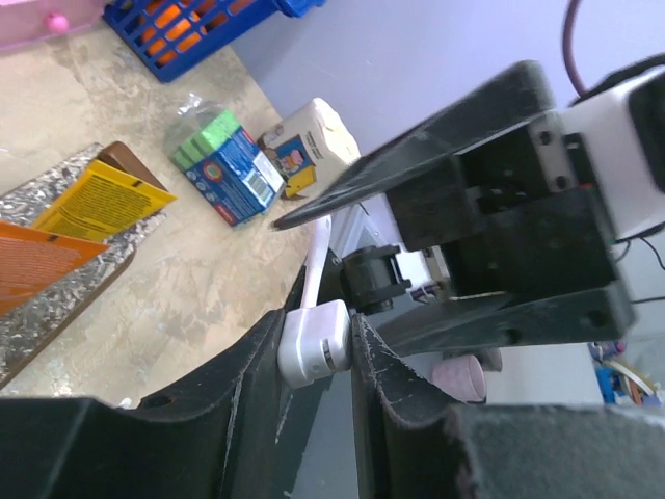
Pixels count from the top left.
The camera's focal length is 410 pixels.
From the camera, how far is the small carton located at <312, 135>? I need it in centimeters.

57.0

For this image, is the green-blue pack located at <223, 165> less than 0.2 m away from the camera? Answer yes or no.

No.

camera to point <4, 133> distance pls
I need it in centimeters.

34.1

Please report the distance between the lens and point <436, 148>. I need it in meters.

0.171

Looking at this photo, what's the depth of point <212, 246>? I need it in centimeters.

49.1

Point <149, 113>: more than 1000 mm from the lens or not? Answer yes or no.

No.

